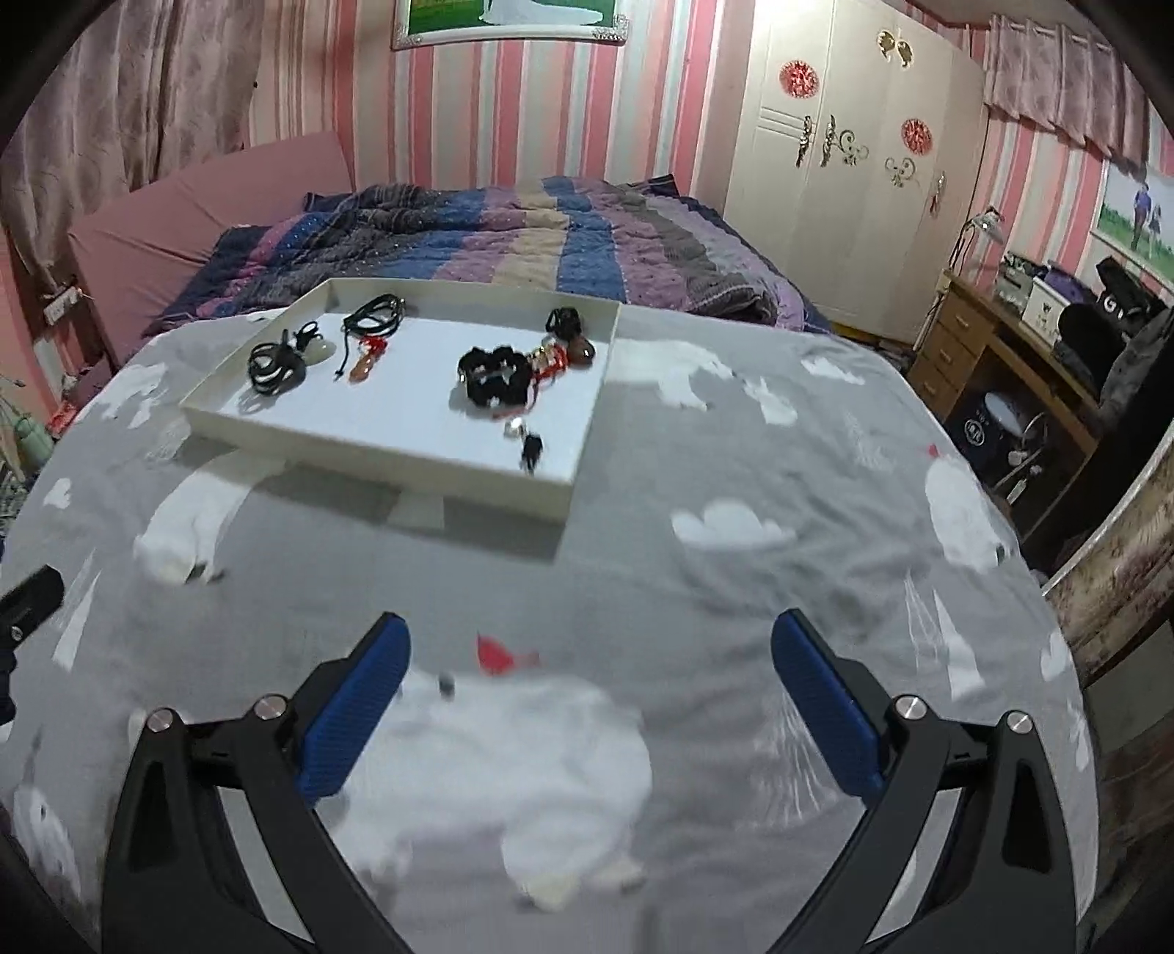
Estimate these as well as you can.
If this image loads line by line from the bottom up, which of the black scrunchie at pixel 499,376 or the white wardrobe at pixel 858,230 appears on screen first?
Options: the black scrunchie | the white wardrobe
Answer: the black scrunchie
In standard image pixel coordinates, would the check x(the black scrunchie at pixel 499,376) < x(the white wardrobe at pixel 858,230) pass?
Options: no | yes
Answer: yes
Pulling the shallow white tray at pixel 405,428 toward the side edge of the photo it's closest to: right or left?
Options: right | left
Answer: left
In a mirrored, selfie-style preview of this shot, which way from the white wardrobe at pixel 858,230 is the black scrunchie at pixel 499,376: left or right?
Options: left | right
Answer: right
Relative to the white wardrobe at pixel 858,230, does the black scrunchie at pixel 499,376 belong to the background or the foreground of the shot?
Options: the background | the foreground
Answer: the foreground
